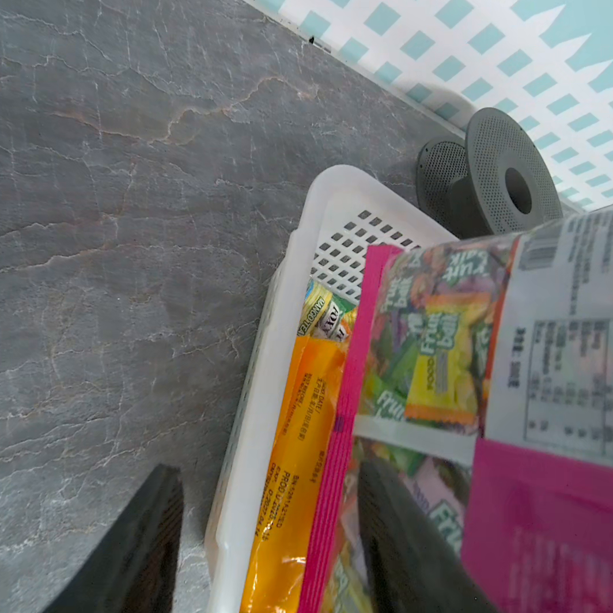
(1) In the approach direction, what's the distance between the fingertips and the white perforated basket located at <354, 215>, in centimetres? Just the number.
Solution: 18.3
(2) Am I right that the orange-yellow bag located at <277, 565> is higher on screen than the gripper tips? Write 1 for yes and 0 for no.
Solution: 0
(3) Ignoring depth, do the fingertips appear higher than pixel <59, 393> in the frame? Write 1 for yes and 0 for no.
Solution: 0
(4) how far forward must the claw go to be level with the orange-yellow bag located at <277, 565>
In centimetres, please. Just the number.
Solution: 6.5
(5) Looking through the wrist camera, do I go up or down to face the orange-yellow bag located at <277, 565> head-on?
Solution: down
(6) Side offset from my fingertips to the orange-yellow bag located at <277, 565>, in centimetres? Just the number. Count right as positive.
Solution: 0.7
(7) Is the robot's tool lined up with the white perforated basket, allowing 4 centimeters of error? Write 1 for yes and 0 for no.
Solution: 0
